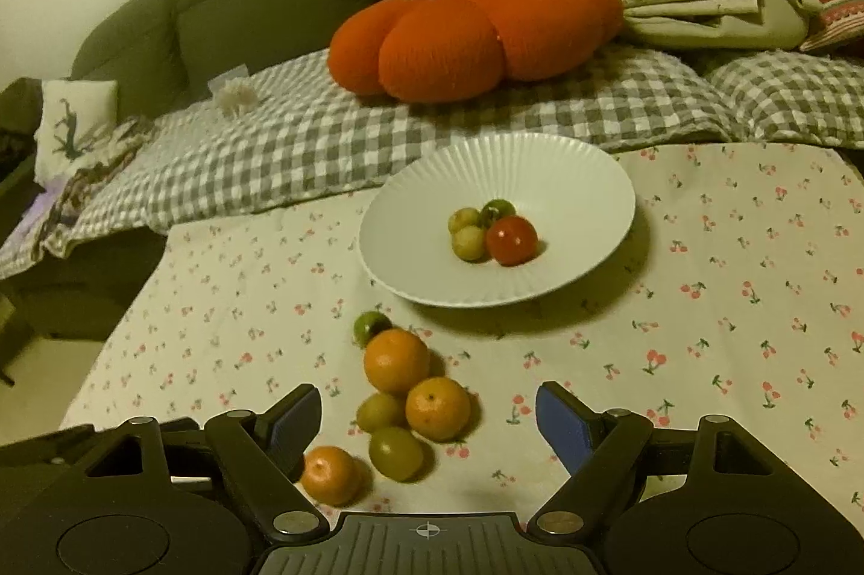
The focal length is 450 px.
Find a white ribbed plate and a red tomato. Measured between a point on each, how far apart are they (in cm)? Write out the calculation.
White ribbed plate: at (577, 197), depth ≈ 33.5 cm
Red tomato: at (510, 238), depth ≈ 30.8 cm
Gap across the image ≈ 7.0 cm
Depth gap = 33.5 − 30.8 = 2.7 cm
Total distance = √(gap across the image² + depth gap²) = √(7.0² + 2.7²) = 7.5 cm
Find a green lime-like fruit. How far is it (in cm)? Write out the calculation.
Pixel: (373, 322)
Opposite edges: (354, 336), (385, 314)
Size in pixels = √((385 − 354)² + (336 − 314)²) = 38 px
Real size ≈ 2.5 cm
Distance = focal length × real size ÷ size in pixels = 450 × 2.5 ÷ 38 = 29.6 cm
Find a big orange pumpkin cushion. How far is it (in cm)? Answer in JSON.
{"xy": [537, 23], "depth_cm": 36.3}
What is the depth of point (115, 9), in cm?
101.5
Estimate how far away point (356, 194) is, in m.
0.46
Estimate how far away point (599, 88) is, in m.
0.41
